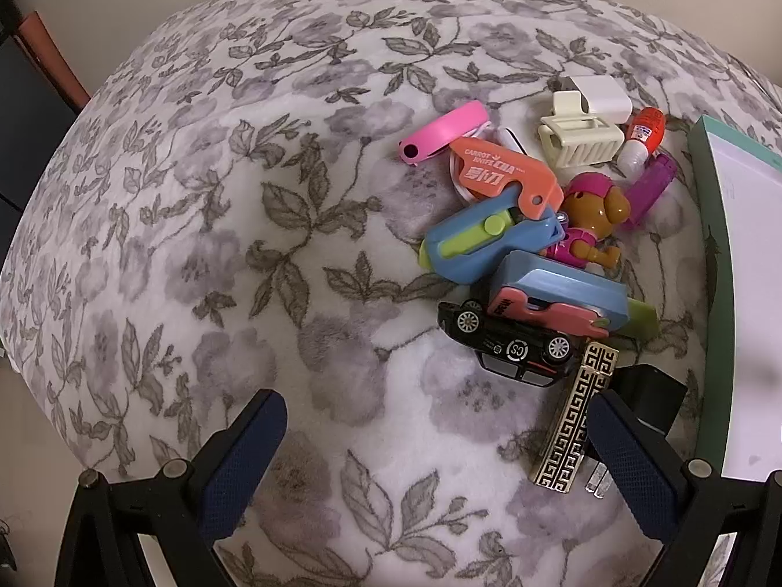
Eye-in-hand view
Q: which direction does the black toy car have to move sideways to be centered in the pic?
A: Left
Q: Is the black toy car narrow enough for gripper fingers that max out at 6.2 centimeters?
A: Yes
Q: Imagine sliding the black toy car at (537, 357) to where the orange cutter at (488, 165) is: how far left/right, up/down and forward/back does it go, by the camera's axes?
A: Left by 1.9 centimeters, up by 9.6 centimeters, forward by 2.1 centimeters
